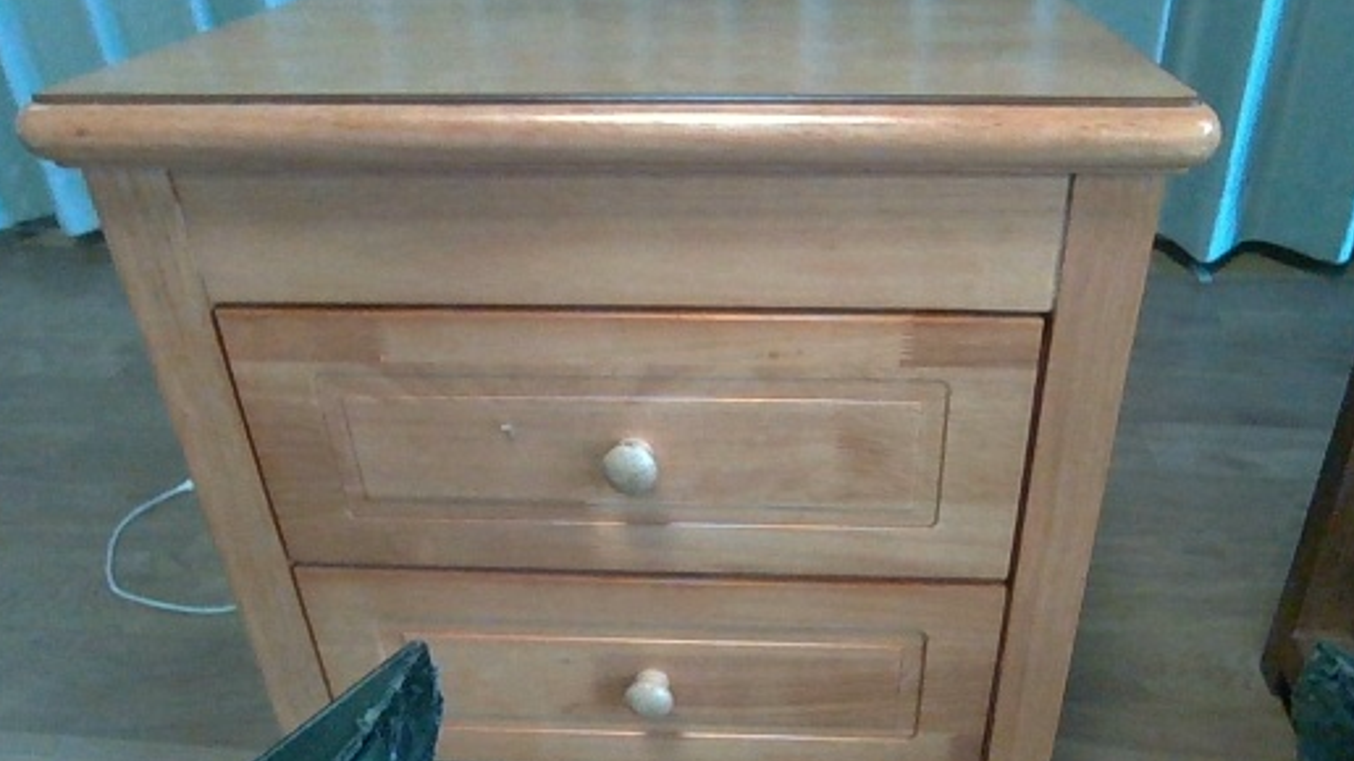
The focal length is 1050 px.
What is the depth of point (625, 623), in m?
0.556
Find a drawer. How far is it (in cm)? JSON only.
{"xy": [791, 675], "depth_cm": 57.3}
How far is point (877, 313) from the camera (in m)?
0.457
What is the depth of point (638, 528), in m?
0.519
